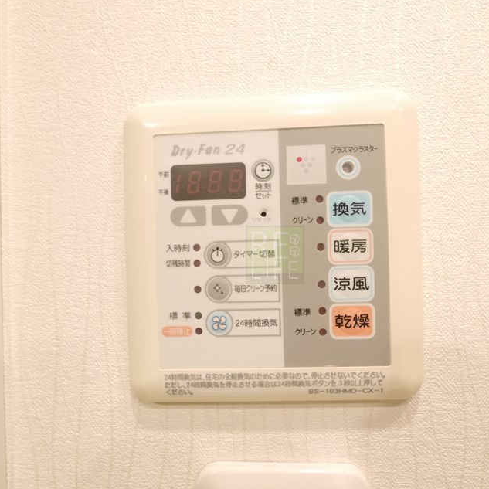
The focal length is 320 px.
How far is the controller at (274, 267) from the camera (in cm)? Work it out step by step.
Edges: (276, 96), (276, 402)
Actual span ≈ 11.7 cm
Span in pixels = 402 - 96 = 306 px
Depth = focal length · actual span / span in pixels = 320 · 11.7 / 306 = 12.2 cm
